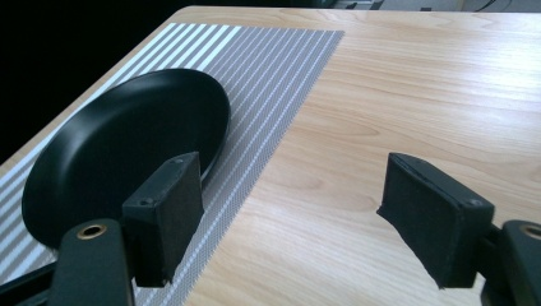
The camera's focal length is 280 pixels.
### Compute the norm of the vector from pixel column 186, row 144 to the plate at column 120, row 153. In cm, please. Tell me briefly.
I'd say 7.7 cm.

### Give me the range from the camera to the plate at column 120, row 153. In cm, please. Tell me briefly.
Somewhere near 29.0 cm.

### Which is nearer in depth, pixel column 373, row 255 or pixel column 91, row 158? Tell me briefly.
Pixel column 373, row 255 is nearer the lens.

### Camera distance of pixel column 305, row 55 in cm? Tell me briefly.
I'd say 31.6 cm.

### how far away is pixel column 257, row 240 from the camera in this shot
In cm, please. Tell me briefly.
The depth is 20.2 cm.

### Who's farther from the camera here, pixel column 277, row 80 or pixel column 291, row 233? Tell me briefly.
It would be pixel column 277, row 80.

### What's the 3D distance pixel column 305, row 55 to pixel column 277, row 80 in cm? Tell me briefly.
They're about 4.9 cm apart.

